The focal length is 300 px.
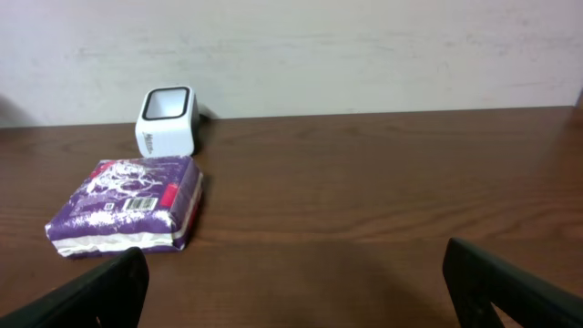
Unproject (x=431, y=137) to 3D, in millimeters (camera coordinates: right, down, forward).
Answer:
(245, -44, 506)

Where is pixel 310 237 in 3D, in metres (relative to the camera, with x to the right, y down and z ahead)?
(0.023, 0.082, 0.323)

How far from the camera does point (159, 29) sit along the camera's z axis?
0.54 m

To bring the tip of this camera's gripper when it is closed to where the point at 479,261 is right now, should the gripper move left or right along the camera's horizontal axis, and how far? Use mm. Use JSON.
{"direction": "right", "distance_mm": 51}

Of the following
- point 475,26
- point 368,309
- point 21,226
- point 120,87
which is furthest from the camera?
point 120,87

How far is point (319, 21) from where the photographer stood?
523 millimetres

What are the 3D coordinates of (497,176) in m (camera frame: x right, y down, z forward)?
(0.285, 0.019, 0.399)

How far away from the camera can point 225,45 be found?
1.794 ft

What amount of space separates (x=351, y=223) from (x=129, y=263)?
28.1cm

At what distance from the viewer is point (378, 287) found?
26.6 cm

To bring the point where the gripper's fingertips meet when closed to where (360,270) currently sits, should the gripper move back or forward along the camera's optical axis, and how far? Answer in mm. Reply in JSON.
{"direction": "forward", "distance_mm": 188}

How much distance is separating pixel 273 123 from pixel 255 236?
301 mm

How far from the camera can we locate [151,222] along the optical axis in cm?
29.1

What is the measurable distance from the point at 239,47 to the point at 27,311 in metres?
0.55

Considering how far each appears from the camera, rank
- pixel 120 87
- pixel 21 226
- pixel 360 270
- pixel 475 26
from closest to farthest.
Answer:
pixel 360 270, pixel 21 226, pixel 475 26, pixel 120 87

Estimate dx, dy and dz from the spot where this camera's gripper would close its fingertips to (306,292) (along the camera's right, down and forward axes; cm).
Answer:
(1.6, 8.2, 17.2)

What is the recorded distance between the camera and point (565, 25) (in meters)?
0.52

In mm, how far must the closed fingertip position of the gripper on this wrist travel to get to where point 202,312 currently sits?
201

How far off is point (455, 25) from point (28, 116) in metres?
0.88

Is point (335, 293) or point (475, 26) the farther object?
point (475, 26)

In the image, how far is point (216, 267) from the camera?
0.970ft

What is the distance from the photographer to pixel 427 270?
278 millimetres

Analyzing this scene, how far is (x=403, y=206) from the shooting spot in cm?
35.7

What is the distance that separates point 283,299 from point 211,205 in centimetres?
16.5

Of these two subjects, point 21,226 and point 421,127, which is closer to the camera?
point 21,226

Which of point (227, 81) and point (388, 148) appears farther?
point (227, 81)
